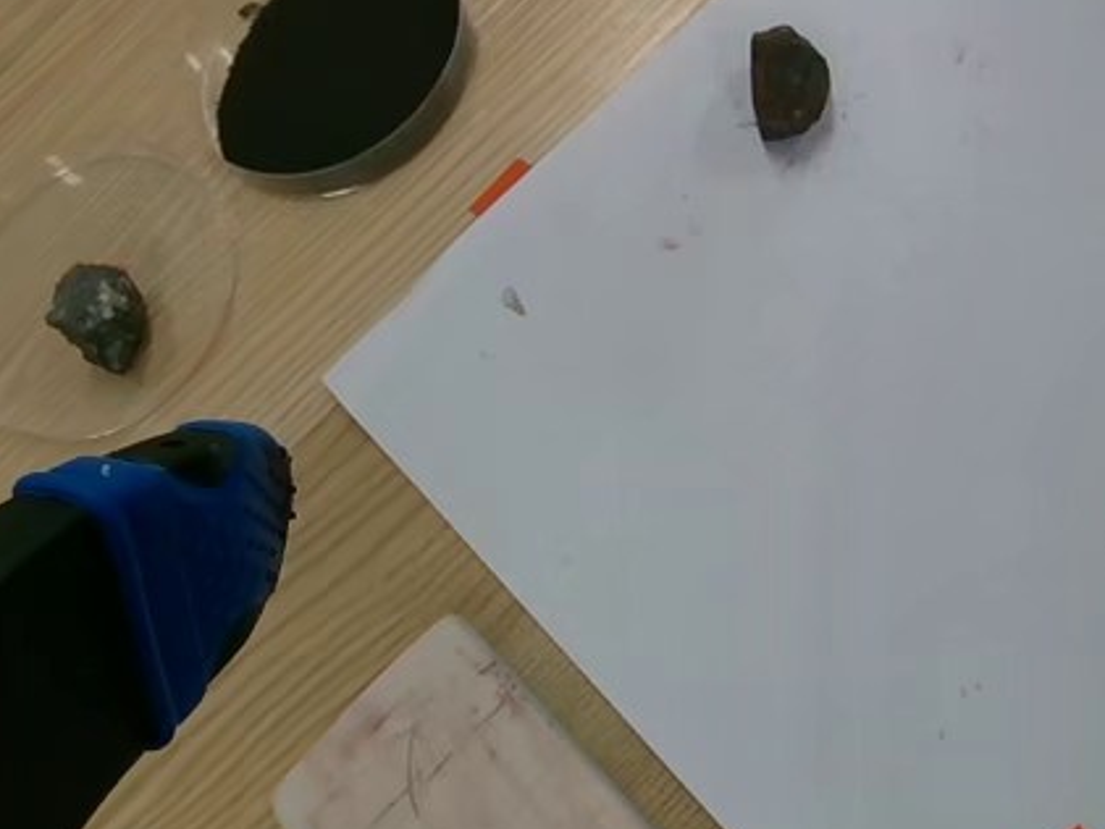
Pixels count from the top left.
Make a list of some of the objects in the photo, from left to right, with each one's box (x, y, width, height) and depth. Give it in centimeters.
dark brown rock: [45, 265, 105, 110], 27.6 cm
dark brown rock: [751, 26, 81, 116], 25.1 cm

